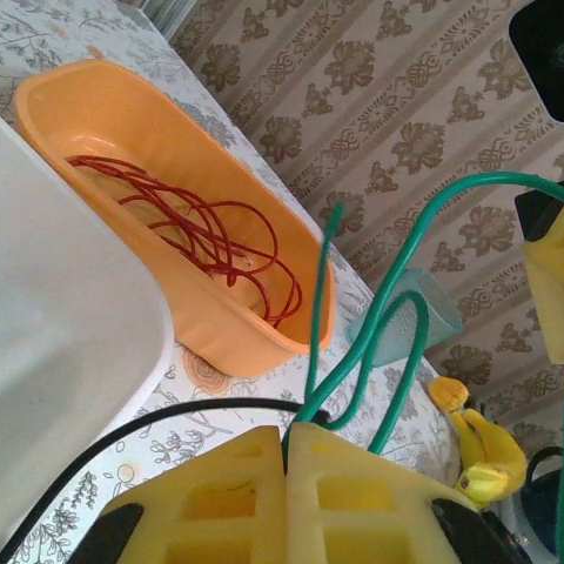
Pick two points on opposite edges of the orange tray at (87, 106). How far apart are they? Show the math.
Actual size ≈ 23.5 cm
Edge pixels: (74, 63), (296, 353)
Size in pixels = √((296 - 74)² + (353 - 63)²) = 365 px
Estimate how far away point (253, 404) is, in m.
0.320
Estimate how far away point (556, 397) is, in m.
0.602
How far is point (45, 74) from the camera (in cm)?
26.5
